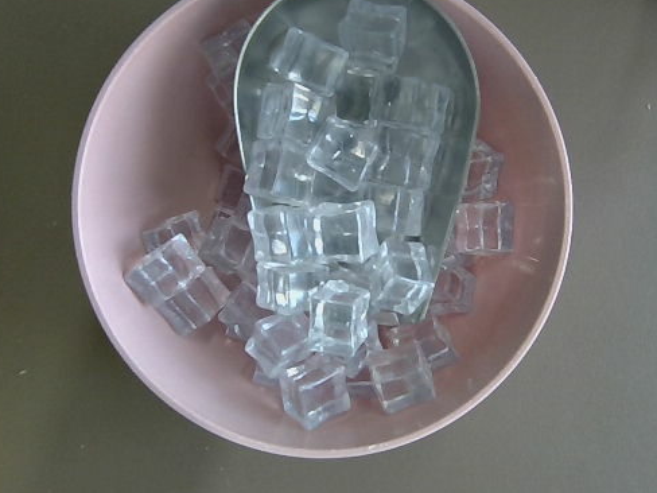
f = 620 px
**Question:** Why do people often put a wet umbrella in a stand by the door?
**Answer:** It lets the umbrella drip in one place and keeps the floor dry.

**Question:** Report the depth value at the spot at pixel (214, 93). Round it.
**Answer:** 12 inches

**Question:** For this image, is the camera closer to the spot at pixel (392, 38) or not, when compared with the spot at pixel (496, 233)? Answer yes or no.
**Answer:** yes

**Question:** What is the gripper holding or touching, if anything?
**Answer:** No gripper fingers are visible in the photo, so it can't be seen holding or touching anything.

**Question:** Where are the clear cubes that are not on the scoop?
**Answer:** They are in the pink bowl, around and below the scoop.

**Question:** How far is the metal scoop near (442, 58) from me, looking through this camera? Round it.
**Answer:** 10 inches

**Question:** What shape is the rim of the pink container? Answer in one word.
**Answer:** Round

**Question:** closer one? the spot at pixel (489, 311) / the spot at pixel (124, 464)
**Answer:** the spot at pixel (489, 311)

